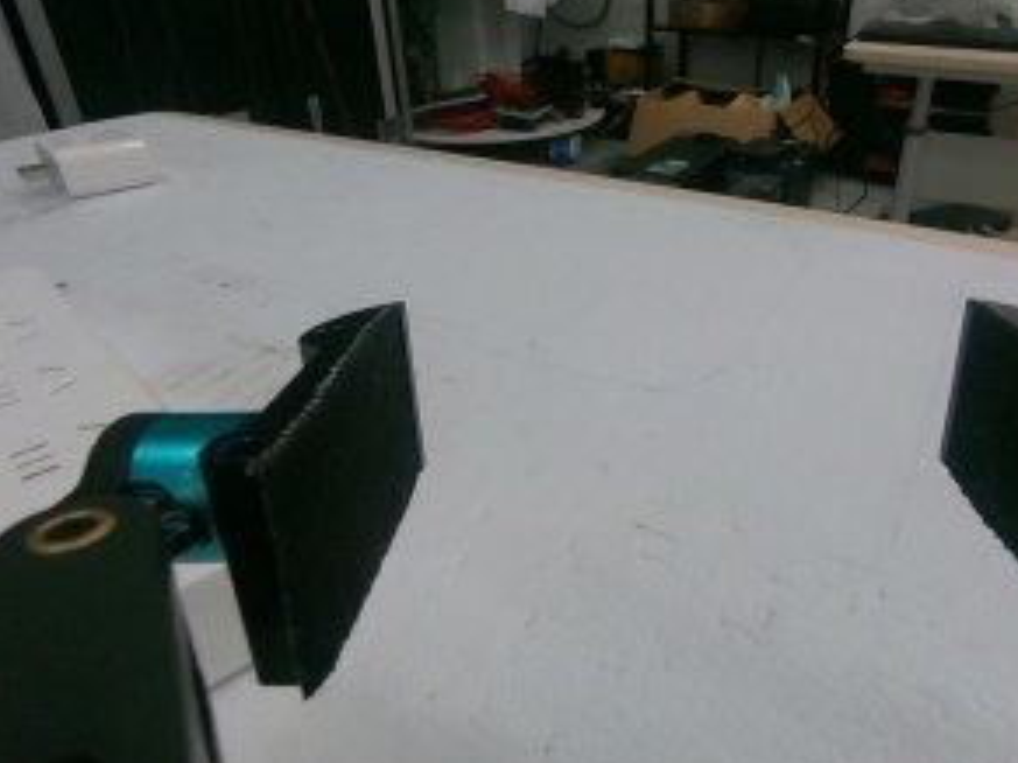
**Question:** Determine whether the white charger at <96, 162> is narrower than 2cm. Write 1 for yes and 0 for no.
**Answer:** 0

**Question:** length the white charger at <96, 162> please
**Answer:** 8.6cm

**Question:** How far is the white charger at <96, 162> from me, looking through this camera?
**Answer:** 44.9cm

